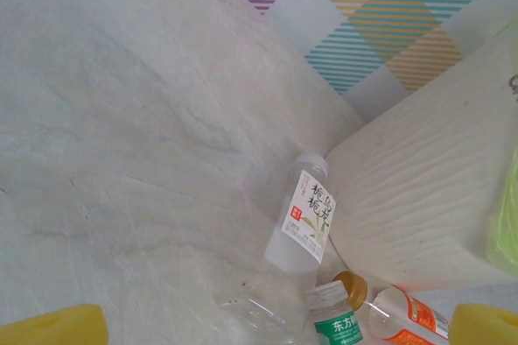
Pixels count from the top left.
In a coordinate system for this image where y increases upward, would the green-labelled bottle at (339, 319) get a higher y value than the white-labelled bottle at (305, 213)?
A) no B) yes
A

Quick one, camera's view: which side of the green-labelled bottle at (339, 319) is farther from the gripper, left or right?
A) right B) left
A

